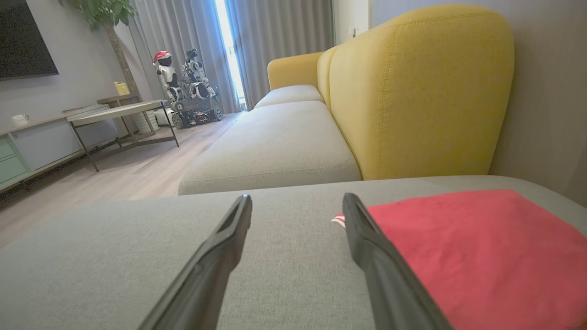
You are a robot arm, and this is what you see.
1. In three-dimensional space, how far apart are the pale seat cushion at (275, 151) and the garment at (477, 248) (inches)? A rough figure will do. Answer in JSON.
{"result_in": 23}
2. What's the range from the camera to the pale seat cushion at (275, 151) (inches)? A rough figure will do. Answer in JSON.
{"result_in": 28}
3. ok so the garment at (477, 248) and the yellow sofa backrest at (413, 92), which one is further away from the camera in this shot
Answer in JSON.
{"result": "yellow sofa backrest"}
4. Please report the distance between the lens and point (152, 274). I need it in inches. A rough figure will do. Answer in JSON.
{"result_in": 11}
